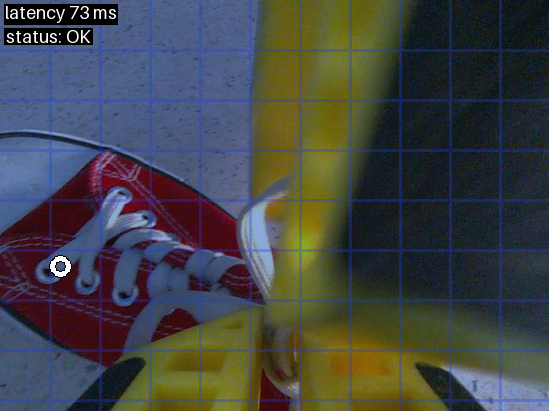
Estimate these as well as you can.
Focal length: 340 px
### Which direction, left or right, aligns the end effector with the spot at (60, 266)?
Left, as far as I can tell.

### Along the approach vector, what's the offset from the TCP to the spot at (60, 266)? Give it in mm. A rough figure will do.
About 32 mm.

